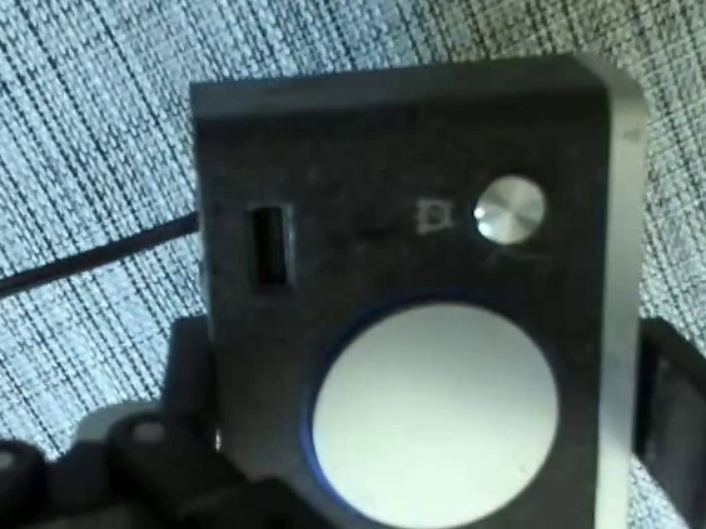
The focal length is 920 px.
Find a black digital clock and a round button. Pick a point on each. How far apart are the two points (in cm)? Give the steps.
Black digital clock: at (403, 264), depth ~ 13.8 cm
Round button: at (436, 422), depth ~ 14.3 cm
Difference in the image plane ~ 2.5 cm
Depth difference = 14.3 - 13.8 = 0.5 cm
Straight-line distance = sqrt(difference in the image plane**2 + depth difference**2) = sqrt(2.5**2 + 0.5**2) = 2.5 cm
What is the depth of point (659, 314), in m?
0.25
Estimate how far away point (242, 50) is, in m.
0.22
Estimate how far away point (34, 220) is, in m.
0.23
